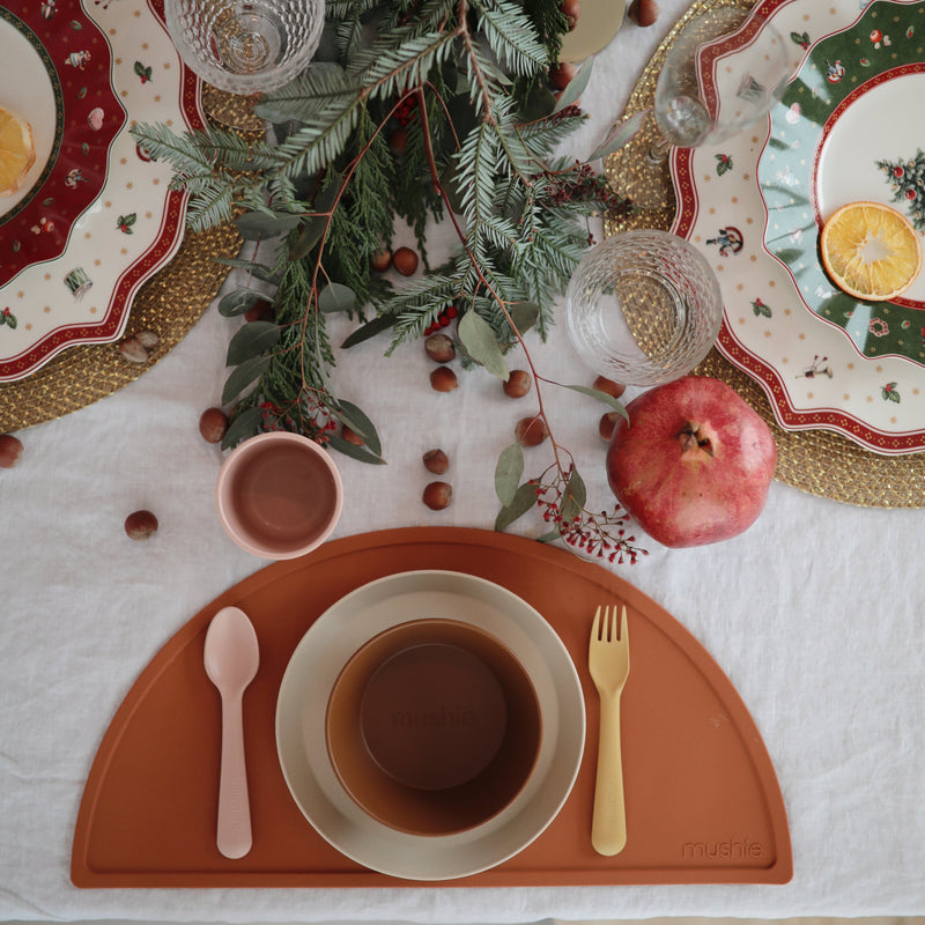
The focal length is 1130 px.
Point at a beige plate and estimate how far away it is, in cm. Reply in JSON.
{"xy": [320, 682], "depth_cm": 70.9}
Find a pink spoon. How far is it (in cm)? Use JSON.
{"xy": [231, 683], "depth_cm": 72.4}
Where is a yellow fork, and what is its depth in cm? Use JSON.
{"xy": [608, 732], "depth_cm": 72.3}
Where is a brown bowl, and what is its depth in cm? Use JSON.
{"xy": [434, 727], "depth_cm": 71.1}
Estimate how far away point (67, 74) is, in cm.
71.9
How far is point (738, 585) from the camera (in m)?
0.753
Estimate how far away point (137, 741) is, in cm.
72.9
